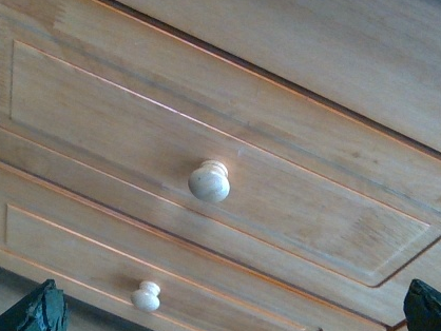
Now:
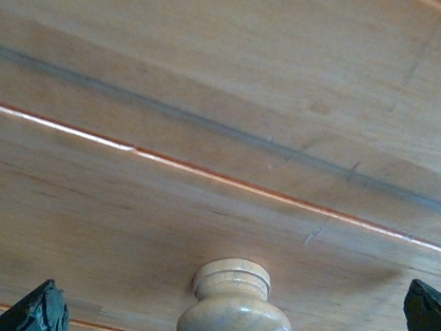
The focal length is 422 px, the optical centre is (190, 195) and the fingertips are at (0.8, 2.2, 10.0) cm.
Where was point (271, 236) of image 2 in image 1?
[225, 150]
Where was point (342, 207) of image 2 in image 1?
[248, 139]
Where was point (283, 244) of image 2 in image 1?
[230, 154]
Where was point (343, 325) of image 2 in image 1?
[263, 203]
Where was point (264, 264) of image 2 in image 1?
[224, 164]
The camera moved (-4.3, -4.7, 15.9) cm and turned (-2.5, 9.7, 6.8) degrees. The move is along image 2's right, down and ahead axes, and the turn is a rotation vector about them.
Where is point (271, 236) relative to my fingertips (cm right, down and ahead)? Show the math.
Match in image 1: (225, 150)
Lens distortion: small
Corrected for the turn = (225, 150) rotated by (2.5, -9.7, -6.8) degrees = (147, 132)
Disparity in x = 147 - 271 = -124 px
Pixels from centre = 147 - 190 = -43 px
Depth = (focal length * move right - pixels from centre * move ahead) / disparity = (422 * (-4.3) - (-43) * 15.9) / (-124) = (-1814.6 - (-683.7)) / (-124) = -1130.9 / (-124) = 9.1 cm
Right of the camera = (x - centre x) * depth / focal length = (271 - 190) * 9.1 / 422 = 1.7 cm
Down from the camera = (y - centre y) * depth / focal length = (236 - 195) * 9.1 / 422 = 0.9 cm
Offset = (right, down, depth) - fingertips = (1.7, 0.9, 9.1) - (0.8, 2.2, 10.0) = (0.9, -1.3, -0.9) cm
Between the fingers? maybe
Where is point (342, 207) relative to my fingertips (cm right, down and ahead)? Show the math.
Match in image 1: (248, 139)
Lens distortion: small
Corrected for the turn = (248, 139) rotated by (2.5, -9.7, -6.8) degrees = (168, 118)
Disparity in x = 168 - 342 = -174 px
Pixels from centre = 168 - 190 = -22 px
Depth = (focal length * move right - pixels from centre * move ahead) / disparity = (422 * (-4.3) - (-22) * 15.9) / (-174) = (-1814.6 - (-349.8)) / (-174) = -1464.8 / (-174) = 8.4 cm
Right of the camera = (x - centre x) * depth / focal length = (342 - 190) * 8.4 / 422 = 3.0 cm
Down from the camera = (y - centre y) * depth / focal length = (207 - 195) * 8.4 / 422 = 0.2 cm
Offset = (right, down, depth) - fingertips = (3.0, 0.2, 8.4) - (0.8, 2.2, 10.0) = (2.2, -2.0, -1.6) cm
Between the fingers? no
